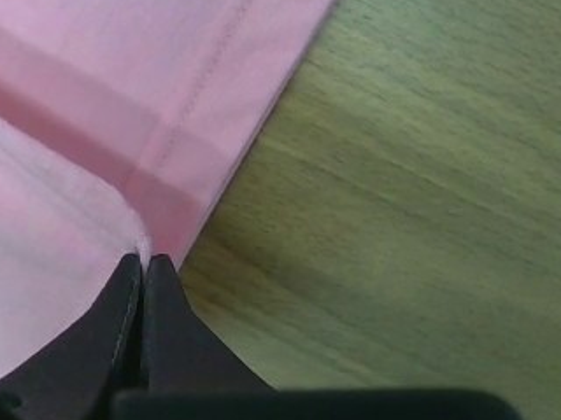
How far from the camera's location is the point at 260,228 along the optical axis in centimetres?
18.9

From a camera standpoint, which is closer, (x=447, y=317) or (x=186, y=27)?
(x=186, y=27)

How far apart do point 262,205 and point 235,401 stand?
0.502 feet

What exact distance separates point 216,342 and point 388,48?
105 mm

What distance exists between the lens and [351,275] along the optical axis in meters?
0.19

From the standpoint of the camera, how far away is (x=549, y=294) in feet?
0.64

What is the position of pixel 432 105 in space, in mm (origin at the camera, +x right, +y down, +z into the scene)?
(37, -26, 181)

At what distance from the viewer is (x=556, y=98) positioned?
0.18 metres

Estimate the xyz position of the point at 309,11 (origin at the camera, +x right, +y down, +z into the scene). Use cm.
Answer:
(0.7, -4.9, 17.2)

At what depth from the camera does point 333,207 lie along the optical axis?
18.8cm

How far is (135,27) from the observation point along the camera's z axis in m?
0.17

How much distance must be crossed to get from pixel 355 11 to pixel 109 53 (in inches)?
2.47

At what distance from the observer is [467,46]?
0.18m

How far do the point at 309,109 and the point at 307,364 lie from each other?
0.07 metres

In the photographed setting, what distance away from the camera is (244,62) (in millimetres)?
175

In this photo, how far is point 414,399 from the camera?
36mm

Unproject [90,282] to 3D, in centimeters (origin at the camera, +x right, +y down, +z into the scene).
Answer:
(-5.5, 2.1, 19.5)

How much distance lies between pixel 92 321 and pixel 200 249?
0.09 metres

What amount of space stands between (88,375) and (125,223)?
105 millimetres

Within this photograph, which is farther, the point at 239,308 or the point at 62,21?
the point at 239,308
